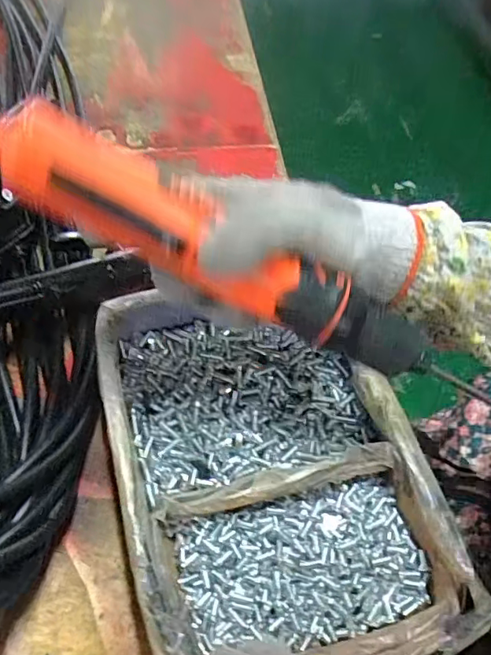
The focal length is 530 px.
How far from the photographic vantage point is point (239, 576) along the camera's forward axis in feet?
0.97

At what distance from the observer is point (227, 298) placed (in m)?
0.27

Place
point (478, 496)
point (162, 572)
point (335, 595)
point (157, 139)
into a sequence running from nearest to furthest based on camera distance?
point (162, 572)
point (335, 595)
point (478, 496)
point (157, 139)

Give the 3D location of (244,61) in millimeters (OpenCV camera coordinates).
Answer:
(-1, -286, 601)

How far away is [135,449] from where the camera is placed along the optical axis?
0.33m

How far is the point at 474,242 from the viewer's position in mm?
307

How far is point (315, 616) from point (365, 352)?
0.496ft

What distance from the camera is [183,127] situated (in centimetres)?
54.8

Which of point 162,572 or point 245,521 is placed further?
point 245,521

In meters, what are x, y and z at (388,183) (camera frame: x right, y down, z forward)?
(0.470, -0.471, 1.788)

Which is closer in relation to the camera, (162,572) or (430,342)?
(162,572)

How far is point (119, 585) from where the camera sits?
12.11 inches

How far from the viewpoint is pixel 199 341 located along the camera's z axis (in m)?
0.38

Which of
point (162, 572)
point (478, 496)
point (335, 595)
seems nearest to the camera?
point (162, 572)

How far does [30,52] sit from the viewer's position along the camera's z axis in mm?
556

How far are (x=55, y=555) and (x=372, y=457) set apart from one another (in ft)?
0.66

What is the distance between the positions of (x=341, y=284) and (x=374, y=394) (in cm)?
10.0

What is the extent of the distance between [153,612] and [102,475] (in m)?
0.11

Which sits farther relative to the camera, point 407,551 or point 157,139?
point 157,139

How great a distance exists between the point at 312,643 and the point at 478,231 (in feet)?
0.83

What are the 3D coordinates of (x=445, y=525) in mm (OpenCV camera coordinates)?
(111, 110, 286)

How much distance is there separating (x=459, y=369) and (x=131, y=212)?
28.5cm

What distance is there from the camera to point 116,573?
12.24 inches
